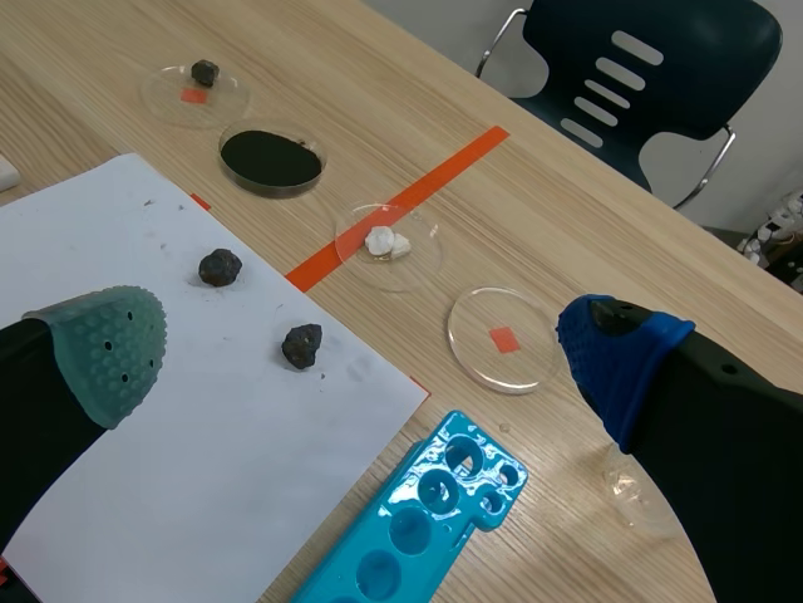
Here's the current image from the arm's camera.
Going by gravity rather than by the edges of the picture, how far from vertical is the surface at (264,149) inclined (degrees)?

87 degrees

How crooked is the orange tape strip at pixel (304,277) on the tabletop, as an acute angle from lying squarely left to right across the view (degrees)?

52 degrees

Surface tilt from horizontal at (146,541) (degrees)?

1 degree

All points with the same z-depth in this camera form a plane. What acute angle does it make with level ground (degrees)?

37 degrees

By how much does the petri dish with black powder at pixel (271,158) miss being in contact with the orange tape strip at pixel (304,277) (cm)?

5 cm

